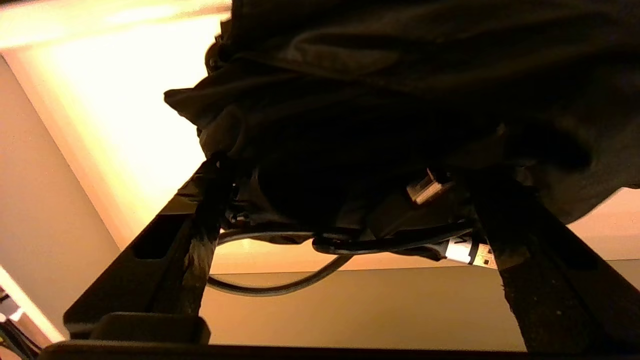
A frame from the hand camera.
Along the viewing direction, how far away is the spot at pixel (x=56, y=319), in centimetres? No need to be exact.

20 centimetres

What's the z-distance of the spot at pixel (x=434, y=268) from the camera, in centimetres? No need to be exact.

22 centimetres

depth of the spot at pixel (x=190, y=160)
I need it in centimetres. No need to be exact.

21 centimetres

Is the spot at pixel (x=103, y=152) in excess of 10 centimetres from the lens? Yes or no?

yes

